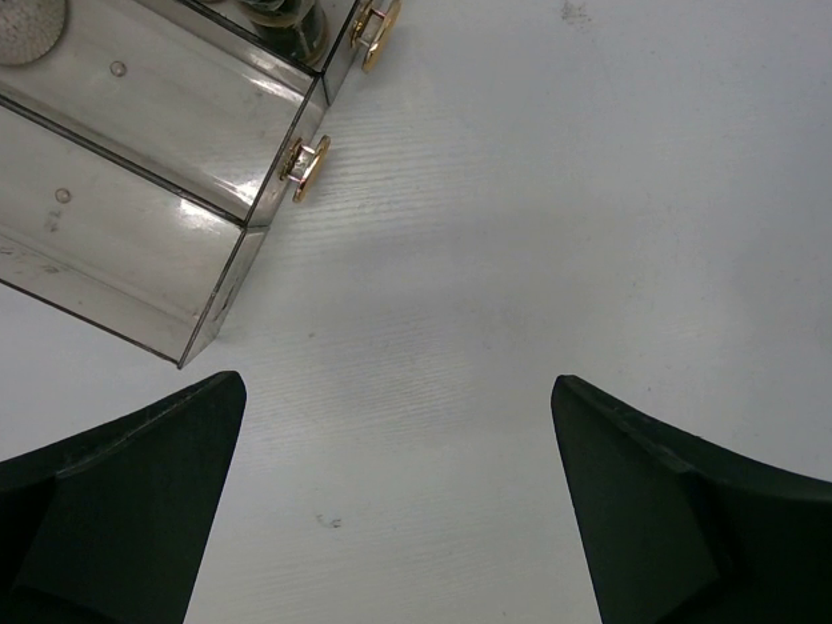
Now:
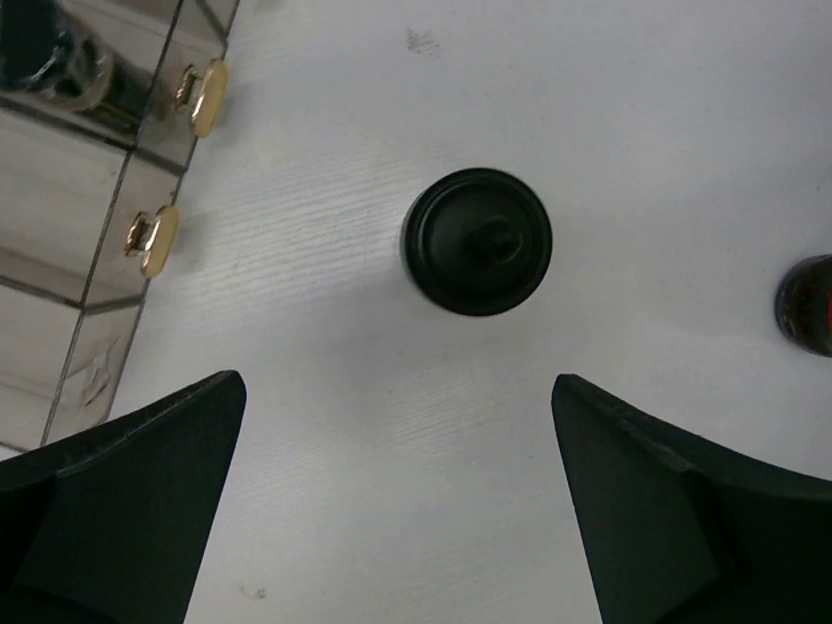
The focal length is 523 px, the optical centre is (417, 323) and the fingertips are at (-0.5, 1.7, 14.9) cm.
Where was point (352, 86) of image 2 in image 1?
[504, 47]
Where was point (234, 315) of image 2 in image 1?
[353, 253]
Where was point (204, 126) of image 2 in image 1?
[372, 62]
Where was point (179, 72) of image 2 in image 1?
[362, 6]
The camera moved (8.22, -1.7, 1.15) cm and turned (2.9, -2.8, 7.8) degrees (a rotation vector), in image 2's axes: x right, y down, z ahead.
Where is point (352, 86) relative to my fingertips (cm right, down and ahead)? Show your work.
Same point in image 1: (504, 47)
Lens distortion: small
Without the rotation = (504, 47) rotated by (-2.9, 2.8, -7.8) degrees = (492, 67)
Parallax in x = 492 - 352 = 140 px
Pixels from centre = 492 - 417 = 75 px
Depth = (focal length × move right - pixels from centre × move ahead) / parallax = (523 × 8.22 - 75 × 1.15) / 140 = (4299.06 - 86.25) / 140 = 4212.81 / 140 = 30.1 cm
Right of the camera ≈ -3.7 cm
Down from the camera ≈ -13.8 cm
Offset = (right, down, depth) - fingertips = (-3.7, -13.8, 30.1) - (-0.5, 1.7, 14.9) = (-3.2, -15.5, 15.2) cm
Would the fingertips close on that exact spot? no
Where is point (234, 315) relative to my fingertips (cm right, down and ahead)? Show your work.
Same point in image 1: (353, 253)
Lens distortion: small
Without the rotation = (353, 253) rotated by (-2.9, 2.8, -7.8) degrees = (372, 287)
Parallax in x = 372 - 234 = 138 px
Pixels from centre = 372 - 417 = -45 px
Depth = (focal length × move right - pixels from centre × move ahead) / parallax = (523 × 8.22 - (-45) × 1.15) / 138 = (4299.06 - (-51.75)) / 138 = 4350.81 / 138 = 31.5 cm
Right of the camera = (x - centre x) × depth / focal length = (234 - 417) × 31.5 / 523 = -11.0 cm
Down from the camera = (y - centre y) × depth / focal length = (315 - 323) × 31.5 / 523 = -0.5 cm
Offset = (right, down, depth) - fingertips = (-11.0, -0.5, 31.5) - (-0.5, 1.7, 14.9) = (-10.5, -2.2, 16.6) cm
Would the fingertips close on that exact spot? no
